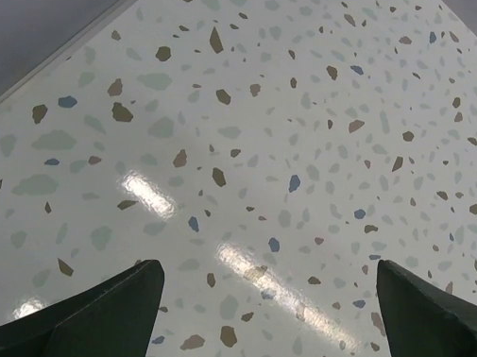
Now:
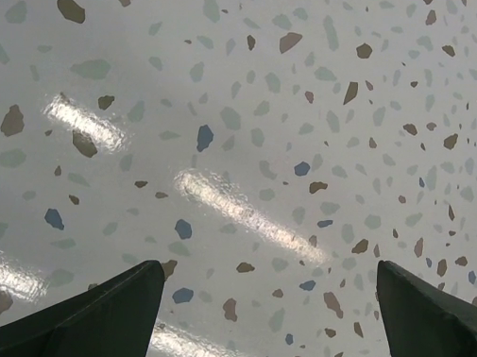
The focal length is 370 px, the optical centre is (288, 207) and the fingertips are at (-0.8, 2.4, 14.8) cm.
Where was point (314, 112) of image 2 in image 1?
[370, 175]
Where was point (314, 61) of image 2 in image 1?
[371, 140]
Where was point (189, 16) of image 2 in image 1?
[291, 105]
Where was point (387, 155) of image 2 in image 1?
[424, 212]
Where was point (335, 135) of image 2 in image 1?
[385, 193]
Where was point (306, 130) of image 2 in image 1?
[364, 187]
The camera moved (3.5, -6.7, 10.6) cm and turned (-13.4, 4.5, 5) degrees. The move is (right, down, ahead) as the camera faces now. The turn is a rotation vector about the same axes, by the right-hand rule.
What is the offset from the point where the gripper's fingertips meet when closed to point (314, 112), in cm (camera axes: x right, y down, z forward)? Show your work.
Same point in image 1: (370, 175)
Lens distortion: small
Corrected for the turn = (370, 175) rotated by (13.4, -4.5, -5) degrees = (336, 79)
Disparity in y = 79 - 112 = -33 px
Pixels from centre = 79 - 207 = -128 px
Depth = (focal length · move down - pixels from centre · move ahead) / disparity = (370 · (-6.7) - (-128) · 10.6) / (-33) = (-2479 - (-1356.8)) / (-33) = -1122.2 / (-33) = 34.0 cm
Right of the camera = (x - centre x) · depth / focal length = (314 - 288) · 34.0 / 370 = 2.4 cm
Down from the camera = (y - centre y) · depth / focal length = (112 - 207) · 34.0 / 370 = -8.7 cm
Offset = (right, down, depth) - fingertips = (2.4, -8.7, 34.0) - (-0.8, 2.4, 14.8) = (3.2, -11.1, 19.2) cm
Would the fingertips close on that exact spot? no
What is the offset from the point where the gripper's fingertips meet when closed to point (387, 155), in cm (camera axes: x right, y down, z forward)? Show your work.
Same point in image 1: (424, 212)
Lens distortion: small
Corrected for the turn = (424, 212) rotated by (13.4, -4.5, -5) degrees = (391, 114)
Disparity in y = 114 - 155 = -41 px
Pixels from centre = 114 - 207 = -93 px
Depth = (focal length · move down - pixels from centre · move ahead) / disparity = (370 · (-6.7) - (-93) · 10.6) / (-41) = (-2479 - (-985.8)) / (-41) = -1493.2 / (-41) = 36.4 cm
Right of the camera = (x - centre x) · depth / focal length = (387 - 288) · 36.4 / 370 = 9.7 cm
Down from the camera = (y - centre y) · depth / focal length = (155 - 207) · 36.4 / 370 = -5.1 cm
Offset = (right, down, depth) - fingertips = (9.7, -5.1, 36.4) - (-0.8, 2.4, 14.8) = (10.5, -7.5, 21.6) cm
Would the fingertips close on that exact spot? no
